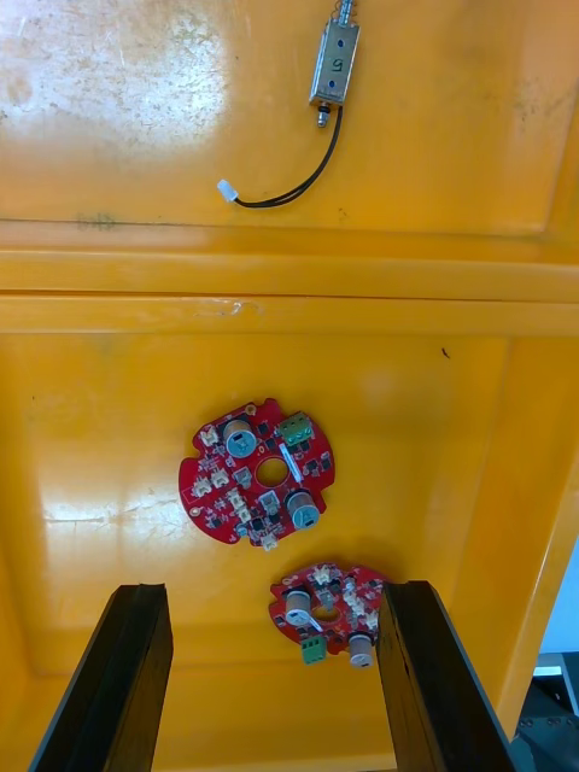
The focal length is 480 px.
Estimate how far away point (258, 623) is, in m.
0.334
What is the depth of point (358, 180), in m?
0.230
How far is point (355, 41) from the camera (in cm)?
19.6
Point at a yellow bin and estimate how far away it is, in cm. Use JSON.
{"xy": [431, 302], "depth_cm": 18.8}
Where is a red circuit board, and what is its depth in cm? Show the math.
Pixel: (210, 489)
Edges: (191, 519), (319, 429)
Span in the image = sqrt((319 - 191)^2 + (519 - 429)^2) = 156 px
Actual span: about 9.1 cm
Distance = focal length * actual span / span in the image = 480 * 9.1 / 156 = 28.0 cm
